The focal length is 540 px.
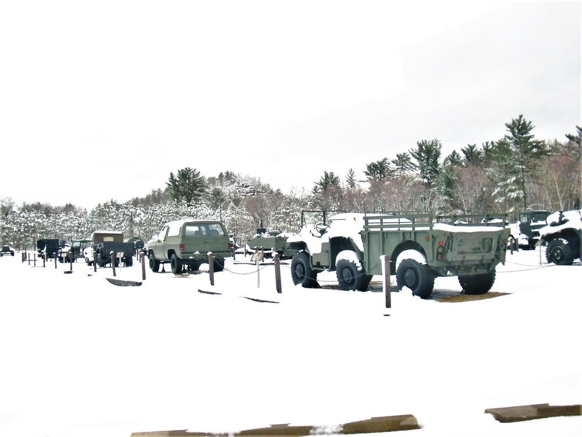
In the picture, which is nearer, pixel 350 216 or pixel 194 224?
pixel 350 216

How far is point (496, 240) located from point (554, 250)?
7.75 m

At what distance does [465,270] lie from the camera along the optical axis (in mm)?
10617

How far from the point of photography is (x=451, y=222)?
11898mm

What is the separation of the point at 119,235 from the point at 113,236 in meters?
0.39

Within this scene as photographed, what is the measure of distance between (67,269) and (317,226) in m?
17.9

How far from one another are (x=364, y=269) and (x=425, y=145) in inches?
2040

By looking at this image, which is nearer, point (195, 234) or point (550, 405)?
point (550, 405)

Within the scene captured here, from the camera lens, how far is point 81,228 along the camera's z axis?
73.1m

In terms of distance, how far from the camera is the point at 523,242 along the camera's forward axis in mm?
27172

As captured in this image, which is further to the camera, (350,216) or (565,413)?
(350,216)

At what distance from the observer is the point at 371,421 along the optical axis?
4.10 meters

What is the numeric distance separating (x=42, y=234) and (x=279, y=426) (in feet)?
258

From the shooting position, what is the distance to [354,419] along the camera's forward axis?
163 inches

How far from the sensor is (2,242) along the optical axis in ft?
230

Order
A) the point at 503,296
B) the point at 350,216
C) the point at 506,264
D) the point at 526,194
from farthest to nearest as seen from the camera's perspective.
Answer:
the point at 526,194
the point at 506,264
the point at 350,216
the point at 503,296

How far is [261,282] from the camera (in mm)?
14773

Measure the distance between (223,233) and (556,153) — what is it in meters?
43.5

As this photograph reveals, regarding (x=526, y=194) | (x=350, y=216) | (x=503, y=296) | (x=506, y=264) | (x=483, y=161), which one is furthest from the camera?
(x=483, y=161)

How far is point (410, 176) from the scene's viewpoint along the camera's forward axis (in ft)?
189

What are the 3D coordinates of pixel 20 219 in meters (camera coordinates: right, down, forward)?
(-36.87, 0.20, 74.25)

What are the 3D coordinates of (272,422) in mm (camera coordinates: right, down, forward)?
(-145, 1566, 4180)

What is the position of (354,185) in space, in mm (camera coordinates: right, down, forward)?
(7547, -3930, 65062)
